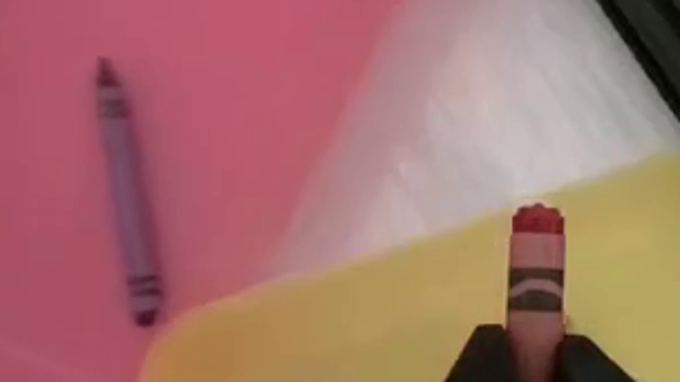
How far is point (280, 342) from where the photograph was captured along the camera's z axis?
9.24 inches

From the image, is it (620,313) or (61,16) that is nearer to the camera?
(620,313)

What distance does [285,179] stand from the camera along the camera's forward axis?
0.27 meters

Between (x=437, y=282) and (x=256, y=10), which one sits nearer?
(x=437, y=282)

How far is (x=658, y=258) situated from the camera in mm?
236

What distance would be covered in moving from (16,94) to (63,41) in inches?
1.06

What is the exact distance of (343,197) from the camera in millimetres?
271

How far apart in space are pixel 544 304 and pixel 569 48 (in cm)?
20.8

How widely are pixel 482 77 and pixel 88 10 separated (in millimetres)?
155

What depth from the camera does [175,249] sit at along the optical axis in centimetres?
27.1

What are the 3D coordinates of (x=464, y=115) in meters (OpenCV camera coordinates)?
(0.048, -0.029, 0.276)

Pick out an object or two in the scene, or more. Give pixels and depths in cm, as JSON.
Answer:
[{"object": "red crayon", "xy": [531, 266], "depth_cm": 9.8}]

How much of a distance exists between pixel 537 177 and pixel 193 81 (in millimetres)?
136

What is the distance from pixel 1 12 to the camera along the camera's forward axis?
307 millimetres

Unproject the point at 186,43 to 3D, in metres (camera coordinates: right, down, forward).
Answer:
(-0.057, -0.056, 0.298)

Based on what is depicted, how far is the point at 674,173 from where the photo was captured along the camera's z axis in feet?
0.72

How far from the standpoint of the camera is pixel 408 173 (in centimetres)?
27.2
